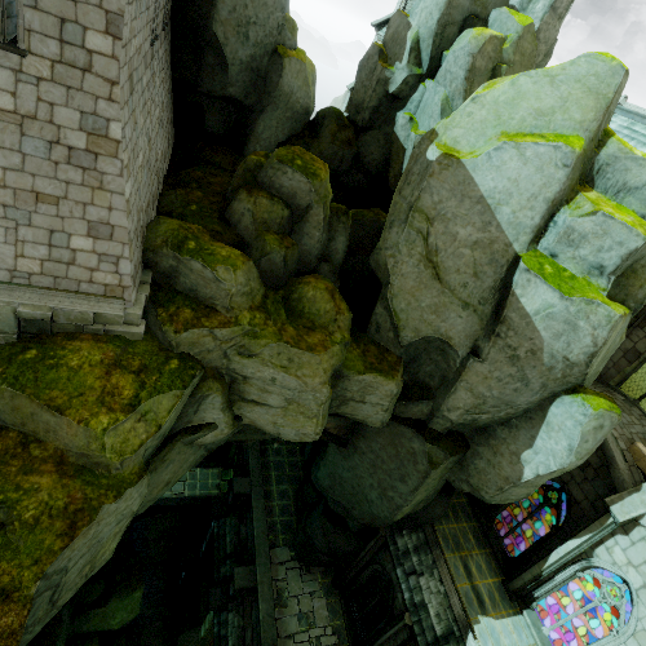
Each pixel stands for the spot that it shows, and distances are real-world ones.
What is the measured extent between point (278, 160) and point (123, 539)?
916 inches

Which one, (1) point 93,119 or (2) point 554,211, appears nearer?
(1) point 93,119

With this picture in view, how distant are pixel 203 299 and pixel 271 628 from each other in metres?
16.4

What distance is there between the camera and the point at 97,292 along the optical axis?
9.61 m

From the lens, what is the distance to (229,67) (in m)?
15.6

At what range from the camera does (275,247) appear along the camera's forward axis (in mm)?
12261

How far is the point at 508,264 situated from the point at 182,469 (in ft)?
33.7

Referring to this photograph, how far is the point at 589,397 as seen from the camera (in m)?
11.3

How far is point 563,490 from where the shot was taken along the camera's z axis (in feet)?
52.0

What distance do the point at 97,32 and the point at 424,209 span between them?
8.44 m

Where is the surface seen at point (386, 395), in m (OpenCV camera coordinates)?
(1.98, 2.17, 12.74)

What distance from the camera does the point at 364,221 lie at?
16639mm

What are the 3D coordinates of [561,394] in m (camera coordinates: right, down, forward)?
(6.78, 1.99, 11.63)

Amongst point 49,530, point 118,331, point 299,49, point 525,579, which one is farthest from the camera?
point 299,49

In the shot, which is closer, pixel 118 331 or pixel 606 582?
pixel 118 331

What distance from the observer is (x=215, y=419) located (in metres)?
11.3

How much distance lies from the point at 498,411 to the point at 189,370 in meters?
8.92

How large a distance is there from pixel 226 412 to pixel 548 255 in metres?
9.57

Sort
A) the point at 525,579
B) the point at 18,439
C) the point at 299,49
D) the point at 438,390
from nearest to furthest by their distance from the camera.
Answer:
1. the point at 18,439
2. the point at 438,390
3. the point at 525,579
4. the point at 299,49

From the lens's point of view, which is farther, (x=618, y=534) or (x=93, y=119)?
(x=618, y=534)

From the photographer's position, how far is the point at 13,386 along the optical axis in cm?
841

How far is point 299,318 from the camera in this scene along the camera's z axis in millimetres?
12496

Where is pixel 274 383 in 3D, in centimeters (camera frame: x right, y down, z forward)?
(-128, 157, 1142)
